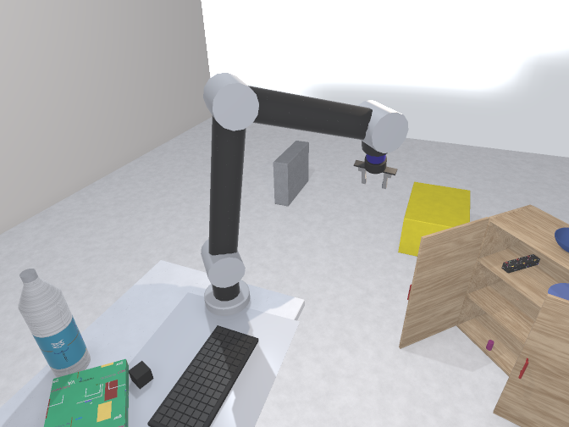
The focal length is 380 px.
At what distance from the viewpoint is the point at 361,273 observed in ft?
8.796

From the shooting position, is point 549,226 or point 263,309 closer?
point 263,309

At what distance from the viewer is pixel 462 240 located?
1856 mm

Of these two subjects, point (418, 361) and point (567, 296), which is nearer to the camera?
point (567, 296)

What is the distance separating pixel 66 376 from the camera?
94.1cm

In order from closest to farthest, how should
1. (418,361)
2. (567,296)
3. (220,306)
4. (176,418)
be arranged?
(176,418) → (220,306) → (567,296) → (418,361)

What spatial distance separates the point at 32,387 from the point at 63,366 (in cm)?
9.7

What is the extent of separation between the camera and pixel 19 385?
2.000m

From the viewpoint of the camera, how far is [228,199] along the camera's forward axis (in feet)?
3.178

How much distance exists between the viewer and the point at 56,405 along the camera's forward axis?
87.8 cm

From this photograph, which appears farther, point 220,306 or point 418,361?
point 418,361

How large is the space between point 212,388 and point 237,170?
20.79 inches

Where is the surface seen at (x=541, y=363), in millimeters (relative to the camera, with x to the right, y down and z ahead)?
(1051, 614, 1540)

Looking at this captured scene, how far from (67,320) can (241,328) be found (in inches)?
17.25

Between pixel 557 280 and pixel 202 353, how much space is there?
1745 mm

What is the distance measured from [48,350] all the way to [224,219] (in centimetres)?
51.3

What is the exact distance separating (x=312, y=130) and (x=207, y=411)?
699 mm

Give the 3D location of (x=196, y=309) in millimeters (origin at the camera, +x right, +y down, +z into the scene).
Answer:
(-265, 291, 1160)

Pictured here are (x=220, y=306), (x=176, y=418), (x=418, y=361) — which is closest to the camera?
(x=176, y=418)

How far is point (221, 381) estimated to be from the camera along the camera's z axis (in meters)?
0.935

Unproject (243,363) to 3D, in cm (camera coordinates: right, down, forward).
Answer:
(-10.4, 38.4, 97.8)

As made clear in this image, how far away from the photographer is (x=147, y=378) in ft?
3.105

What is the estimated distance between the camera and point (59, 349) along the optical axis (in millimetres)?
918
